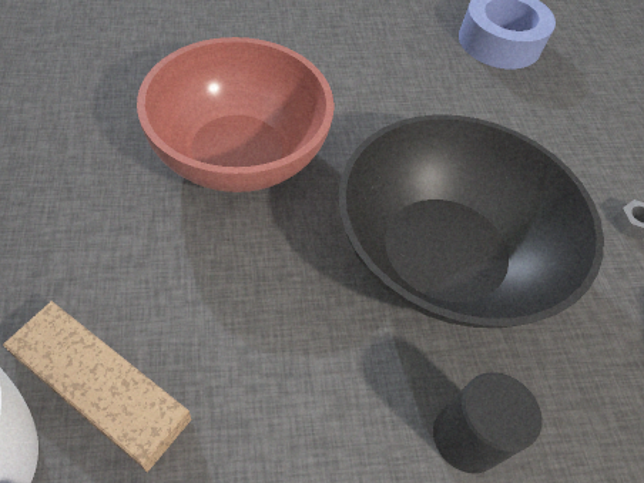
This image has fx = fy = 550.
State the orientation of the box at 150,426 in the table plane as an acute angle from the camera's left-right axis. around 34 deg
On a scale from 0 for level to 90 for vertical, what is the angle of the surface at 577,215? around 69 deg
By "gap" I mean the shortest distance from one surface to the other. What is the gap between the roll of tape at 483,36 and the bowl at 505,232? around 9 centimeters
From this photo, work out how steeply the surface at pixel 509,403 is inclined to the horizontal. around 0 deg
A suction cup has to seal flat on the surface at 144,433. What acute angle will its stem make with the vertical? around 0 deg
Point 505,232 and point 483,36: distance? around 13 centimeters
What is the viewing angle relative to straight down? around 35 deg
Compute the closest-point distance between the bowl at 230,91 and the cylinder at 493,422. around 11 centimeters
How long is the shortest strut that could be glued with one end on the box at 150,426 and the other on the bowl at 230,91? around 8 centimeters
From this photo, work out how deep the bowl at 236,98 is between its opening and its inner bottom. around 3 centimeters
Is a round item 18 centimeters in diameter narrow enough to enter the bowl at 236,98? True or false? false
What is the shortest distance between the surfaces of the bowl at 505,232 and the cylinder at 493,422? around 2 centimeters
